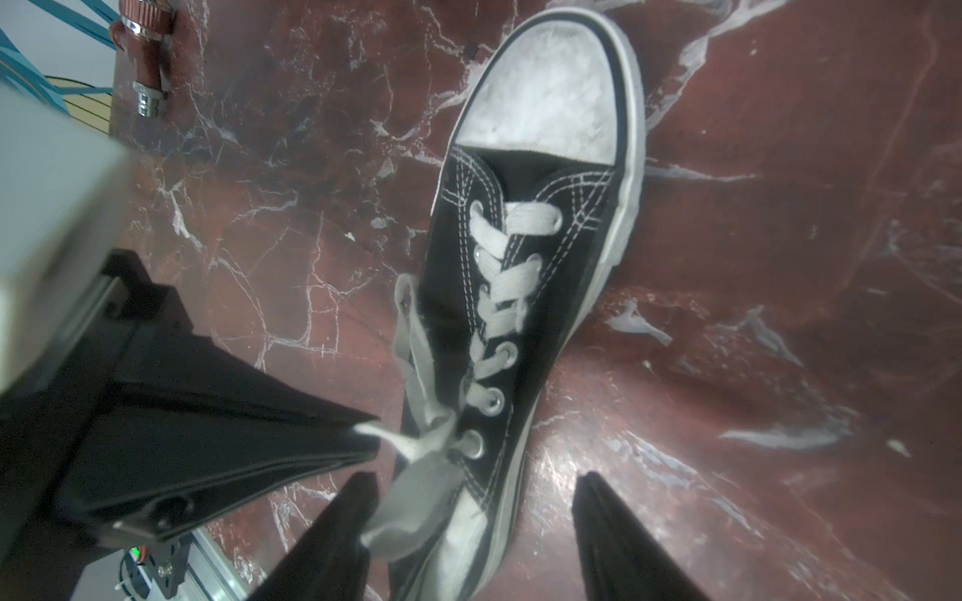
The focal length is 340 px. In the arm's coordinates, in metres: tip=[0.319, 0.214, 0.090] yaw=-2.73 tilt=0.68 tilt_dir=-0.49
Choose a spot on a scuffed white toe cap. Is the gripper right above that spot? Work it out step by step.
Scuffed white toe cap: at (542, 105)
Spot straight below the gripper: (528, 434)
Gap right in the picture ≈ 0.011 m
Gap up in the picture ≈ 0.116 m
Picture right, in the arm's axes = (cos(yaw), sin(yaw)) = (cos(-2.73), sin(-2.73)) = (-0.916, -0.400)
Picture up, in the arm's axes = (-sin(yaw), cos(yaw)) = (0.400, -0.916)
Move = gap right × picture right + gap up × picture up = 0.011 × (-0.916, -0.400) + 0.116 × (0.400, -0.916) = (0.036, -0.111) m
New position = tip + move = (0.319, 0.214) + (0.036, -0.111) = (0.355, 0.103) m
Distance to move = √(0.036² + (-0.111)²) = 0.117 m
Lined up (within 0.02 m)? 0.117 ≥ 0.02, so no
